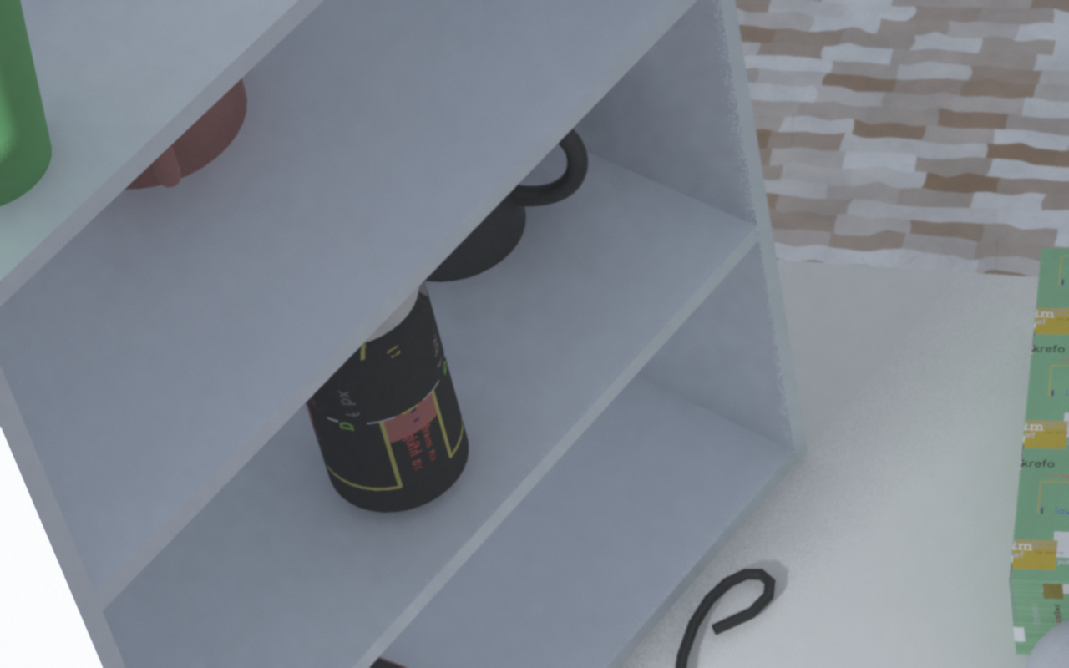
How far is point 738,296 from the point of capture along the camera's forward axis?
1652mm

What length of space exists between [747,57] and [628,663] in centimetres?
168.6

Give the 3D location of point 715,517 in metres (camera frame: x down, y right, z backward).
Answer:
(0.091, 0.089, -1.698)

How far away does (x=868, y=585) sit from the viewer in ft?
5.466

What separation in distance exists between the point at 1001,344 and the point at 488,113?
41.9 centimetres

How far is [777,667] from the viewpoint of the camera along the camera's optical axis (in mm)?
1642

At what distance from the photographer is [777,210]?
3139mm

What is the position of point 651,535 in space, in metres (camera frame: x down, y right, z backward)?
(0.100, 0.058, -1.697)

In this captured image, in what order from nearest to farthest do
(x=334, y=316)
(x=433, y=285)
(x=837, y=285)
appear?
(x=334, y=316) → (x=433, y=285) → (x=837, y=285)

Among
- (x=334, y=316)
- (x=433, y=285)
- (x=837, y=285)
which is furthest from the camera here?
(x=837, y=285)

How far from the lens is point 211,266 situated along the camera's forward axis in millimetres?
1406

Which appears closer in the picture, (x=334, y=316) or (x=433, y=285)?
(x=334, y=316)

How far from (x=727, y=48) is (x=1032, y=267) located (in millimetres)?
1567

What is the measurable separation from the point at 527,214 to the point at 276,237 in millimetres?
241

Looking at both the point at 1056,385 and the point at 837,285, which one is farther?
the point at 837,285

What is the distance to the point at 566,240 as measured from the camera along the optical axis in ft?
5.292

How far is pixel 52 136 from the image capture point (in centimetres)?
123.0

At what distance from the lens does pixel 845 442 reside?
68.08 inches

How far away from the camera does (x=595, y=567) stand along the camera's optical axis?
168.9 cm

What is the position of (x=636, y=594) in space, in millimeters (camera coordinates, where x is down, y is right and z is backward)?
(127, 50, -1673)

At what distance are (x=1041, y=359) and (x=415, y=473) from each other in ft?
1.146

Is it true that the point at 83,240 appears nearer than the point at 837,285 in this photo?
Yes

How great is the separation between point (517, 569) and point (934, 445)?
21.8 centimetres
